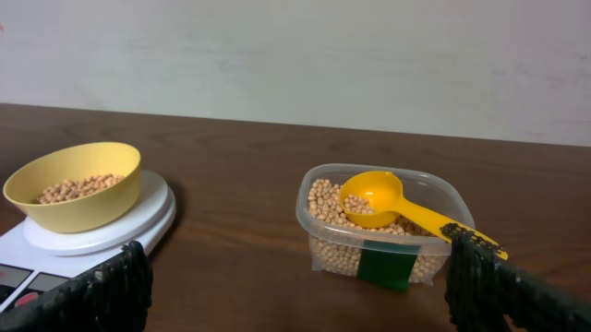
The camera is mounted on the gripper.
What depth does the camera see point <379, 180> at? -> 32.1 centimeters or so.
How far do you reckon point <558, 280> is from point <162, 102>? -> Just about 68.1 centimeters.
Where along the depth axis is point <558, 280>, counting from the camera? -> The camera is 28.7 centimeters from point <558, 280>.
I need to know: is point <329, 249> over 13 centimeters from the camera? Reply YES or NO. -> YES.
